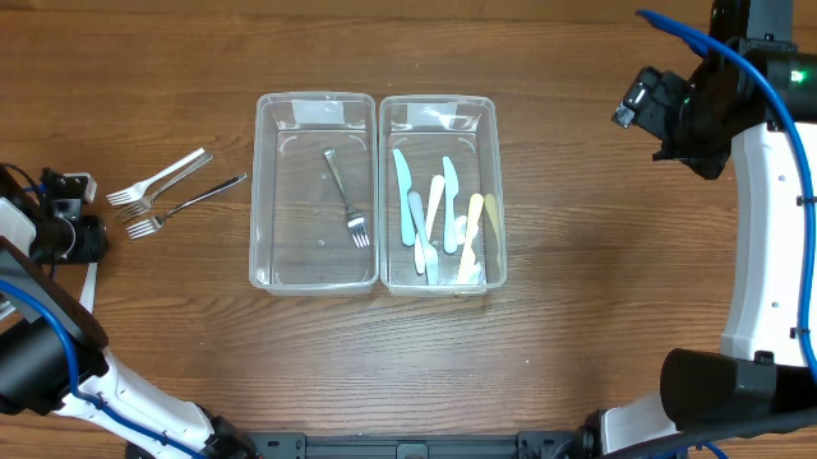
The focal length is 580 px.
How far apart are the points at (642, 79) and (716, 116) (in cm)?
13.4
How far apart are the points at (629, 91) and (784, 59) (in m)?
0.201
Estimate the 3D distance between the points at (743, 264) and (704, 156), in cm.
20.1
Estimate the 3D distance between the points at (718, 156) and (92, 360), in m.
0.643
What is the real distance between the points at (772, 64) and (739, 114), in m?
0.043
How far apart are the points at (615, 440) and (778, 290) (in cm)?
31.2
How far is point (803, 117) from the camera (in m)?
0.431
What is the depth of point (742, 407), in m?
0.433
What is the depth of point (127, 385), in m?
0.560
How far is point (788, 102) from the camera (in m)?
0.433
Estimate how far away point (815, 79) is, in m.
0.434
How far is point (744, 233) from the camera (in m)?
0.458
